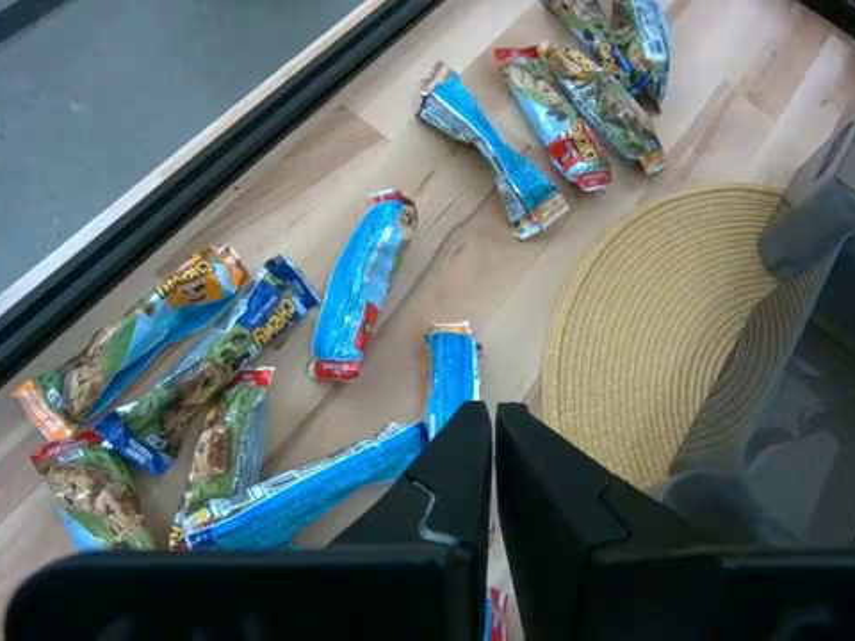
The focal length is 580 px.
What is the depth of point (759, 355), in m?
0.34
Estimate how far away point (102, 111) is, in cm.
129.9
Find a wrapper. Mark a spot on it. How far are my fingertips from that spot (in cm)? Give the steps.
Where the fingertips would meet: at (493, 426), depth ≈ 11.0 cm
Wrapper: at (65, 397), depth ≈ 28.8 cm
Forward = object depth - fingertip depth = 28.8 - 11.0 = 17.8 cm
Right of the fingertips ≈ -19.9 cm
Down from the fingertips ≈ 1.7 cm
Total distance = √(forward² + right² + down²) = √(17.8² + (-19.9)² + 1.7²) = 26.8 cm
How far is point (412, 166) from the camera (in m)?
0.40
